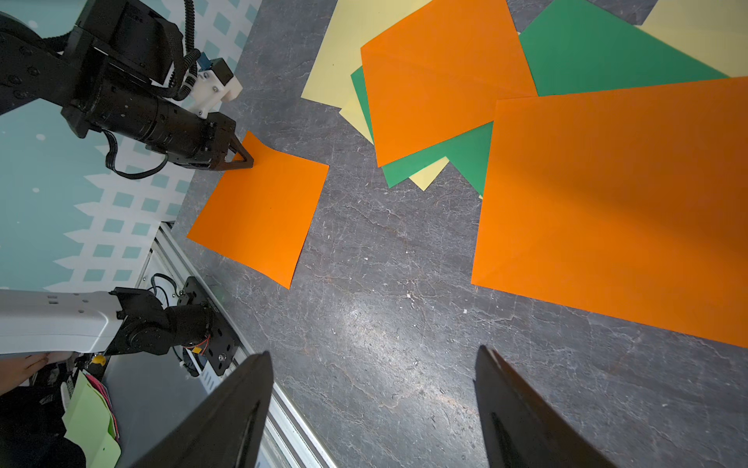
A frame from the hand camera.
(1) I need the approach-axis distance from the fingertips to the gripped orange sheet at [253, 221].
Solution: 14.3 inches.
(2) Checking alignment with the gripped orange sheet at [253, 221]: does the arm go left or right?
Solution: Left.
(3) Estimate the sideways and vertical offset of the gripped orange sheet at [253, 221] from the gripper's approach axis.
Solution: 8.3 inches to the left, 4.6 inches down.
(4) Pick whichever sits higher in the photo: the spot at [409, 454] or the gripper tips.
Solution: The gripper tips.
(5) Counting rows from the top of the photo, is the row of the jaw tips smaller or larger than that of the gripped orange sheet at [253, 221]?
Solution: Larger.
